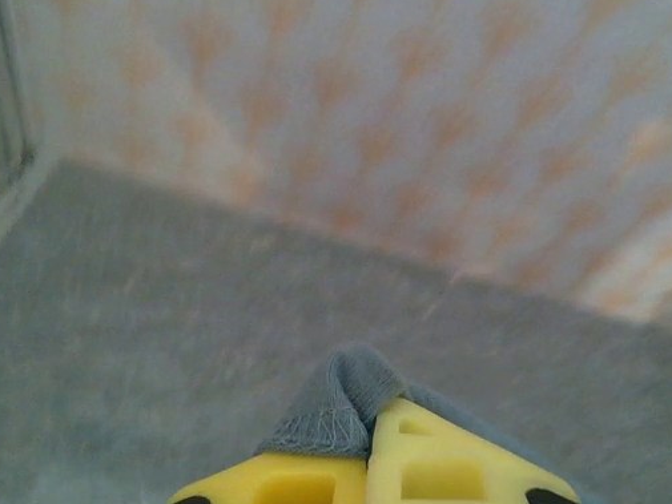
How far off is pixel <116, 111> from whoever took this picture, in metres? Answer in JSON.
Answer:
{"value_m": 0.636}
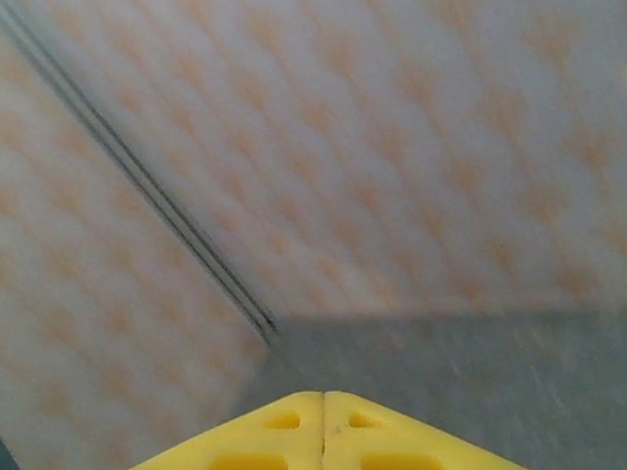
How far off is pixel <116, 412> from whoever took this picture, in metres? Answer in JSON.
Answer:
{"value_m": 0.844}
